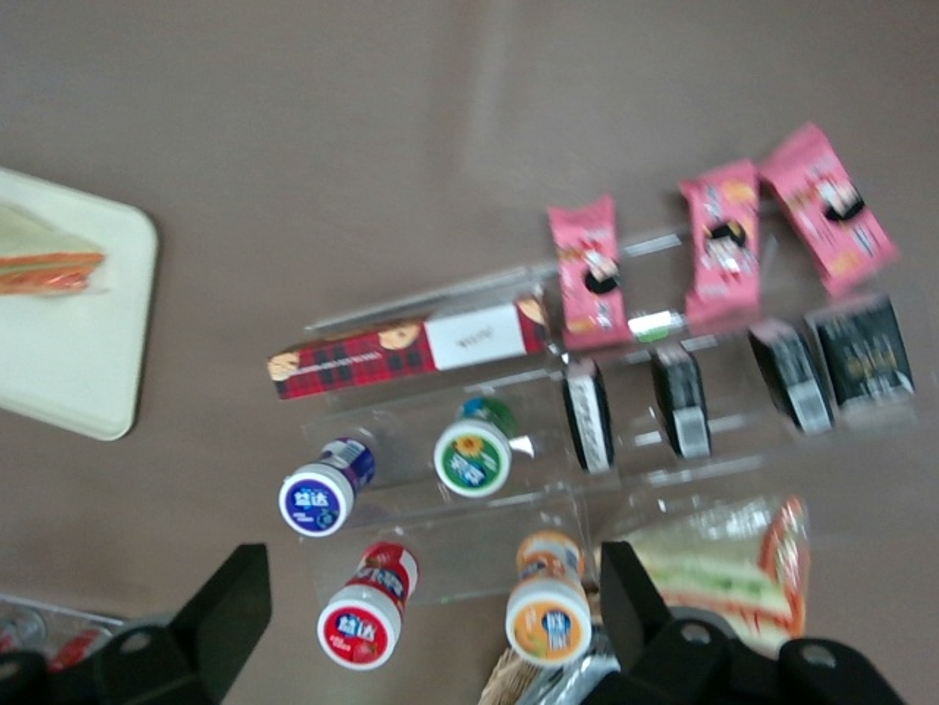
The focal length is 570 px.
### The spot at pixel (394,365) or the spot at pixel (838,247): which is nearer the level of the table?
the spot at pixel (838,247)

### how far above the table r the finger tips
approx. 16.3 inches

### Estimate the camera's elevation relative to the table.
approx. 21.8 inches

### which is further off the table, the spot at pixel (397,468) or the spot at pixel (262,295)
the spot at pixel (397,468)

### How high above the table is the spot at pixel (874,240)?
approx. 2.5 inches

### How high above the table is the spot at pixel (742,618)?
approx. 9.6 inches

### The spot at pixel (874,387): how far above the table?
approx. 4.8 inches

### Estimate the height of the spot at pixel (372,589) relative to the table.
approx. 8.4 inches

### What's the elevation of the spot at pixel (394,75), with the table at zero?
approx. 0.0 inches

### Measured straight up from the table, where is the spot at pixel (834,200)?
approx. 2.6 inches

